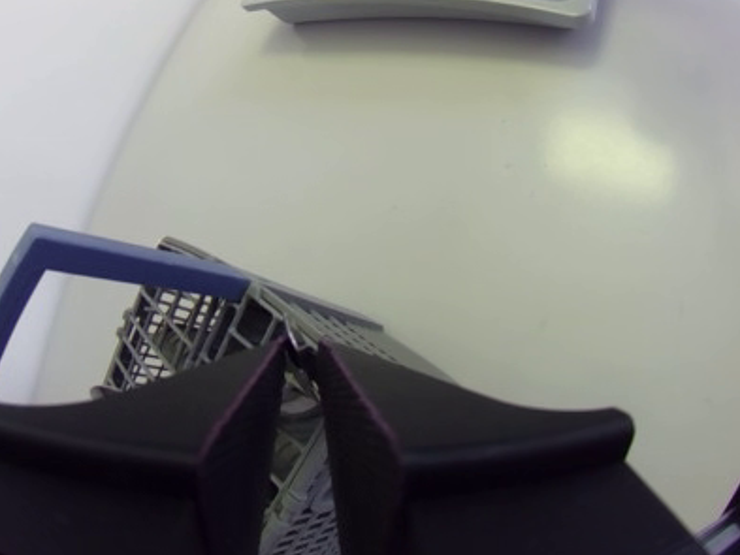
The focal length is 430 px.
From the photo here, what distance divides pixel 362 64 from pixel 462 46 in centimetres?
9.4

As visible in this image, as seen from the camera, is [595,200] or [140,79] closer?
[595,200]

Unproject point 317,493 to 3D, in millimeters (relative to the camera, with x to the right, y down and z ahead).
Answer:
(-16, 80, 142)

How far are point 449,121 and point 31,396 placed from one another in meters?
0.80

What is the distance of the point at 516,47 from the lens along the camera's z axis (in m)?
0.26

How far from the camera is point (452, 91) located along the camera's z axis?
282 mm

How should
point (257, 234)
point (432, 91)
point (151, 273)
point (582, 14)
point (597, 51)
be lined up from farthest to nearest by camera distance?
point (257, 234) > point (432, 91) > point (597, 51) > point (582, 14) > point (151, 273)

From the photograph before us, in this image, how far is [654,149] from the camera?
199mm

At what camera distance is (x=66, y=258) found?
4.15 inches

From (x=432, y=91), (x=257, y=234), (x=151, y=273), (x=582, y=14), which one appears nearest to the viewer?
(x=151, y=273)

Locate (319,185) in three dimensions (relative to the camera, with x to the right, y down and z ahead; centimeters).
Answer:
(-3.9, -7.2, 32.7)

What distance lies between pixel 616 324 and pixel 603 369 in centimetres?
2.4

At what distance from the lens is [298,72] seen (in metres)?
0.38

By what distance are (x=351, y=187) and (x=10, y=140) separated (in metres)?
0.55

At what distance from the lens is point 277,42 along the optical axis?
1.375ft

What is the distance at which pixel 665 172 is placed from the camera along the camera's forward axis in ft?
0.64

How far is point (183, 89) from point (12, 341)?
51.9 centimetres

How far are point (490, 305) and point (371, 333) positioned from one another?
0.225 feet

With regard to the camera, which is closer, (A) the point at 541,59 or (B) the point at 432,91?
(A) the point at 541,59

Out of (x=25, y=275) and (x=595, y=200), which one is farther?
(x=595, y=200)

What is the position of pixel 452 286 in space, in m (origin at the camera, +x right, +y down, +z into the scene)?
(0.049, 0.006, 0.250)

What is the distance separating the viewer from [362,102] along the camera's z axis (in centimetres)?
32.5

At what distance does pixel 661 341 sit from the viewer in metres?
0.18
